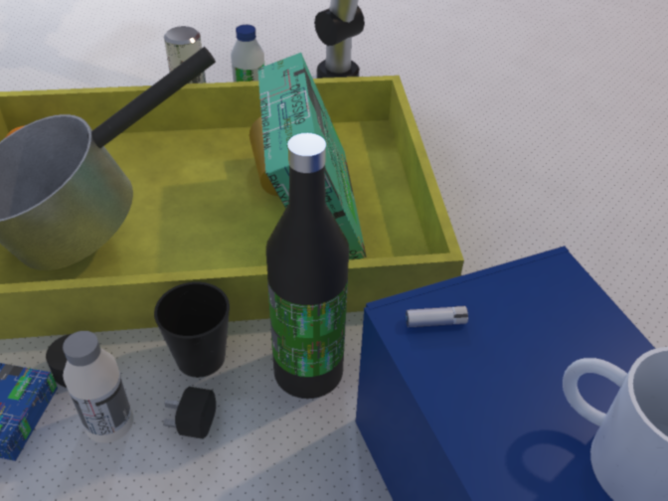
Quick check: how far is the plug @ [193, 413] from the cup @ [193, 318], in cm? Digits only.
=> 12
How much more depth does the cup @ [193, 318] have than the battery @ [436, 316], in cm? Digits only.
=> 20
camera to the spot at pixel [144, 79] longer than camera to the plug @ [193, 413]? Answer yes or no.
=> yes
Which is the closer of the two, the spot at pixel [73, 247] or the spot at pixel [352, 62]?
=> spot at pixel [73, 247]
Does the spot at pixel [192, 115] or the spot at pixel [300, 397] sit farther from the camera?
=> spot at pixel [192, 115]
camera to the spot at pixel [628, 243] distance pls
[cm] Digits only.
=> 93
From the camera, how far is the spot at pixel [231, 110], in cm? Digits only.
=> 107
